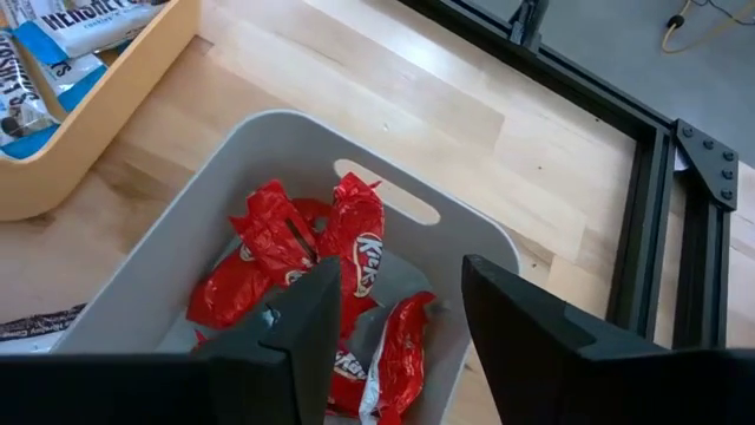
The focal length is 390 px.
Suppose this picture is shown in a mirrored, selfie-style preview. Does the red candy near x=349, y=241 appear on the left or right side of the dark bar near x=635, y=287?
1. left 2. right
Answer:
2. right
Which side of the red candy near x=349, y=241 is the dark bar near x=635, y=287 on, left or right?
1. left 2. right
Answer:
2. right
